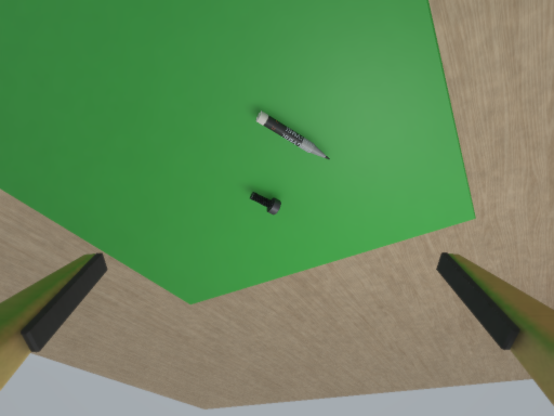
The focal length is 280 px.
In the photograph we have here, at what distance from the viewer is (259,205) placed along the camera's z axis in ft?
1.36

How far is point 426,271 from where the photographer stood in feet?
6.26

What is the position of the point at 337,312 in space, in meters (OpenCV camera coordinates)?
(0.508, 0.883, 2.382)

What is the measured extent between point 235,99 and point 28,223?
2111mm

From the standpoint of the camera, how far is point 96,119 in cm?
33.1

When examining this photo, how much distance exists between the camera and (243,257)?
1.660 ft

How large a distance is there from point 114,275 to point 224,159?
7.257 ft

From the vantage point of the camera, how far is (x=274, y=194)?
398mm

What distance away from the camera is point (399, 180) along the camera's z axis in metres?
0.37

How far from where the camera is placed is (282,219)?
1.420ft

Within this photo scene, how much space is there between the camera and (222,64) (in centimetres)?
28.2

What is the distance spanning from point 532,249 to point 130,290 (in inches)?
111.68

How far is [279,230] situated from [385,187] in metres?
0.17

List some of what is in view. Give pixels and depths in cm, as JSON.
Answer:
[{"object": "marker", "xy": [289, 134], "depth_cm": 31.9}, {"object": "bolt", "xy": [266, 202], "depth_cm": 39.0}]

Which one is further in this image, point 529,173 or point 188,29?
point 529,173

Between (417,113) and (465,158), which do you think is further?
(465,158)

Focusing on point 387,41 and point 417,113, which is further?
point 417,113

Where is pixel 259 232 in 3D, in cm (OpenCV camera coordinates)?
(-2.9, 3.9, 45.7)
